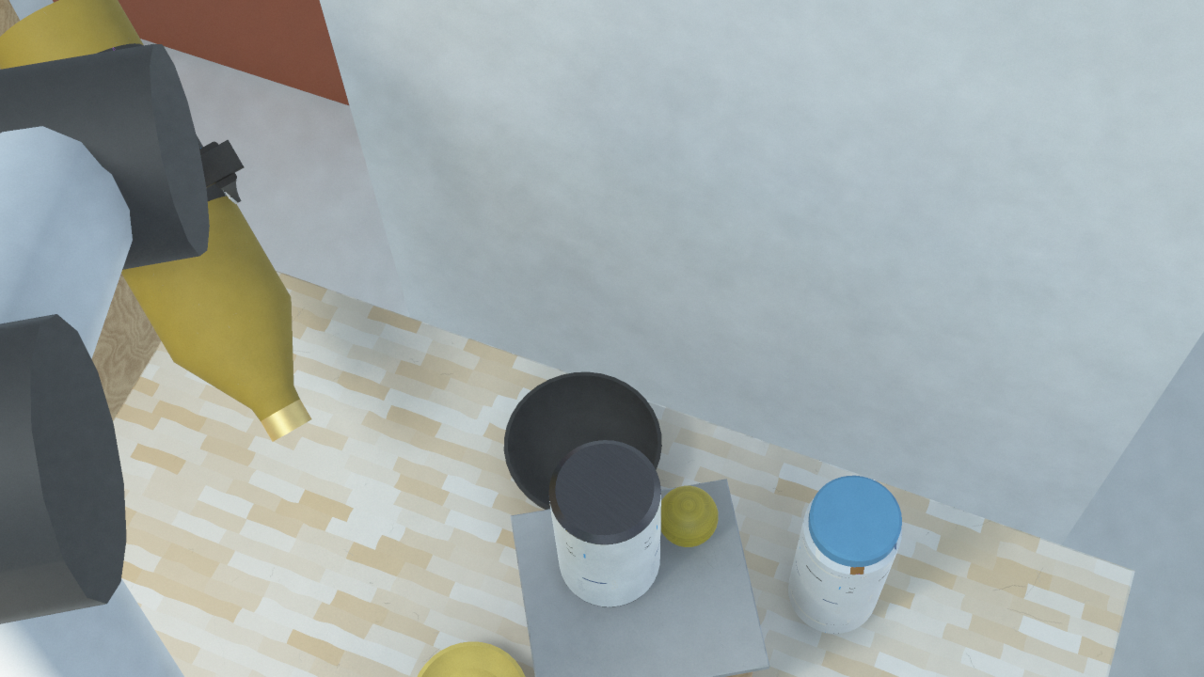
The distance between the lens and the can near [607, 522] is 88 centimetres.
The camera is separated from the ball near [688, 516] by 97 centimetres.
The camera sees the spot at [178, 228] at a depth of 67 centimetres.
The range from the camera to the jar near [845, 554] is 96 centimetres.
